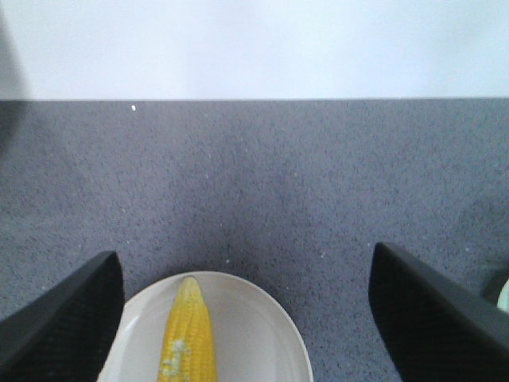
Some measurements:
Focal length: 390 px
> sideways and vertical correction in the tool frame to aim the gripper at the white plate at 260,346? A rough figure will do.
0.02 m right and 0.21 m down
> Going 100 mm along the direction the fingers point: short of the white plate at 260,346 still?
yes
